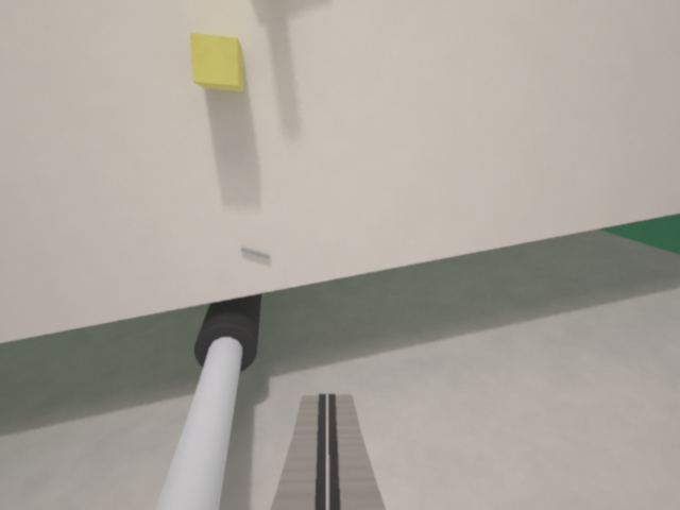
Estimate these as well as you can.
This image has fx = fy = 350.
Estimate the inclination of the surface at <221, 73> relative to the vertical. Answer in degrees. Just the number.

90

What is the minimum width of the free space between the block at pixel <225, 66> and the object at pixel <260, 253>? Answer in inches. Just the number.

7.7

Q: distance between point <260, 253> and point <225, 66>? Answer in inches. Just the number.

9.1

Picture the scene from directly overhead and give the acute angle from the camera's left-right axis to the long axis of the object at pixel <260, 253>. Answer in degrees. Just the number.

21

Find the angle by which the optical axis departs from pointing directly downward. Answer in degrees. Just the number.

22

